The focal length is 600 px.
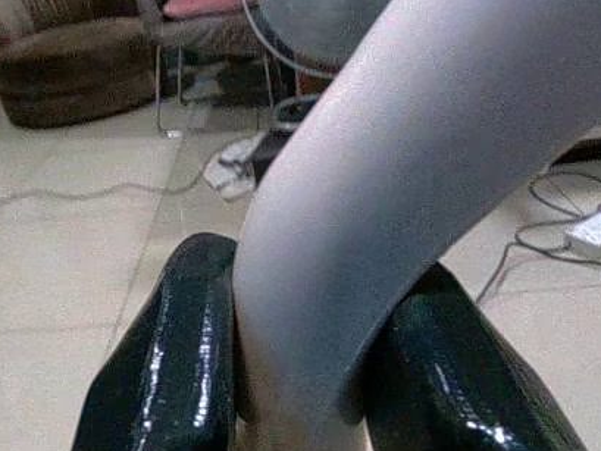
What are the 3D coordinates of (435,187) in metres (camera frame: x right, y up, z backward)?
(0.014, 0.004, -0.065)

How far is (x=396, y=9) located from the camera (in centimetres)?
6.7

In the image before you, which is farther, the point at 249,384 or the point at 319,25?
the point at 319,25

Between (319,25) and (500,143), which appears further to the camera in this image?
(319,25)

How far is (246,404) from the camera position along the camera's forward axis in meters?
0.079

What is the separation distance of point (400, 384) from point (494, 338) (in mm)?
12

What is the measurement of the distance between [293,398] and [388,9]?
0.048m

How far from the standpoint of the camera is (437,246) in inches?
2.71

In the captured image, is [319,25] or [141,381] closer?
[141,381]

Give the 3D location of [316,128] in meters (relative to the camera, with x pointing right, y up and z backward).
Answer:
(0.002, 0.011, -0.070)

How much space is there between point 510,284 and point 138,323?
3.586ft

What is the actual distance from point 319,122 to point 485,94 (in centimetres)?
1.8

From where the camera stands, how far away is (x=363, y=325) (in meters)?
0.071

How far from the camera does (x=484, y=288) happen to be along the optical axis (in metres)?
1.071

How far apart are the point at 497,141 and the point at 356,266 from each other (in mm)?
20

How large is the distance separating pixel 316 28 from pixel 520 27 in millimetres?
1053

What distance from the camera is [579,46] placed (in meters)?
0.061

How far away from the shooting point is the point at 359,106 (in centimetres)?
6.6

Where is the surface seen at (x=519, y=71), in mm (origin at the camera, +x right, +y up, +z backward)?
(22, 16, -62)

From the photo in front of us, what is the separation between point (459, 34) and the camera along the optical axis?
0.062m

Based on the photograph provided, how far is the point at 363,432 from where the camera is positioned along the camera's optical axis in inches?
3.40
